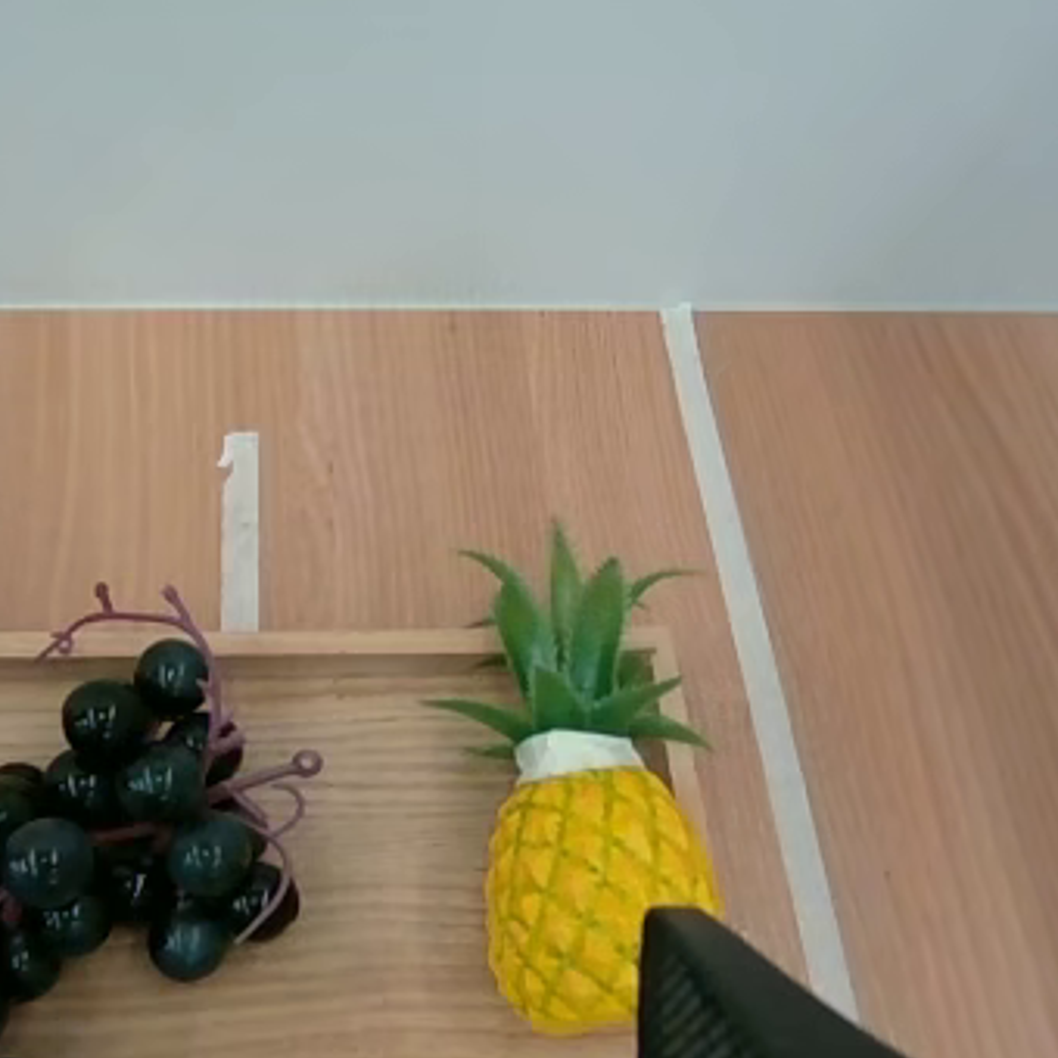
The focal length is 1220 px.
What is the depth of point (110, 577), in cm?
38.4
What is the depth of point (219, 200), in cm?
40.3
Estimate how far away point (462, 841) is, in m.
0.341
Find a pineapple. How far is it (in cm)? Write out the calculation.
Pixel: (595, 847)
Edge pixels: (548, 614), (616, 1022)
Size in the image = sqrt((616 - 548)**2 + (1022 - 614)**2) = 414 px
Physical size ~ 10.2 cm
Depth = focal length * physical size / size in the image = 1220 * 10.2 / 414 = 30.1 cm
